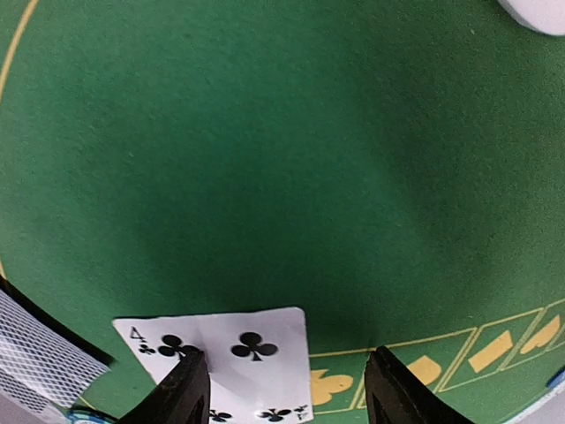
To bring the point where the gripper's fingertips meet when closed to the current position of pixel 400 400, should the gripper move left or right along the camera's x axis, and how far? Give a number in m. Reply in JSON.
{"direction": "right", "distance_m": 0.029}

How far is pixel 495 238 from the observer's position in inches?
2.99

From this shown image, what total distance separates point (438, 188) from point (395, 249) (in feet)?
0.063

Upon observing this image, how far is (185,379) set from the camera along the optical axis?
73 millimetres

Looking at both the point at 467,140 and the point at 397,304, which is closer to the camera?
the point at 467,140

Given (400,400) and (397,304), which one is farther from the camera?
(397,304)

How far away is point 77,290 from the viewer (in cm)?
7.6

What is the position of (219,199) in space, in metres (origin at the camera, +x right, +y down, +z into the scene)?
(-0.014, -0.002, 0.065)

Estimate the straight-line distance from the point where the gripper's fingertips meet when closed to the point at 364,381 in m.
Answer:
0.036

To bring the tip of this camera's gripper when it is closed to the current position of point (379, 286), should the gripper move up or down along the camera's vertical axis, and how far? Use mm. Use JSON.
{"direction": "up", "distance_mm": 31}

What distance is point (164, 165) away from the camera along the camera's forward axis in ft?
0.197

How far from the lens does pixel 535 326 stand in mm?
107

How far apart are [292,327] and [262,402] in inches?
2.12

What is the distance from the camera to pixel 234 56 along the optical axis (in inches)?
2.01

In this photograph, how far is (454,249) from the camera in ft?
0.250

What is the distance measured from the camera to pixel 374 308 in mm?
85

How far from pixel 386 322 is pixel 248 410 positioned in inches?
3.00

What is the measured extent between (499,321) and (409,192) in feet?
0.282

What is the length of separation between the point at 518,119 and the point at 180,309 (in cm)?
10.6

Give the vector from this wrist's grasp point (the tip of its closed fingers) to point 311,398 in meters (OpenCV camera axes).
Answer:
(0.010, 0.028, 0.018)

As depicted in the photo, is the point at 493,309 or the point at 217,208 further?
the point at 493,309

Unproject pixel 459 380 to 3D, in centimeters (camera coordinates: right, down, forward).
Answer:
(9.1, 8.8, 12.1)

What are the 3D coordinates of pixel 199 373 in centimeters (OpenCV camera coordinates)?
(-2.7, 5.2, 8.4)

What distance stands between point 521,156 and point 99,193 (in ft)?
0.357

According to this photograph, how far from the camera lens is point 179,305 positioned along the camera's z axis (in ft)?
0.259
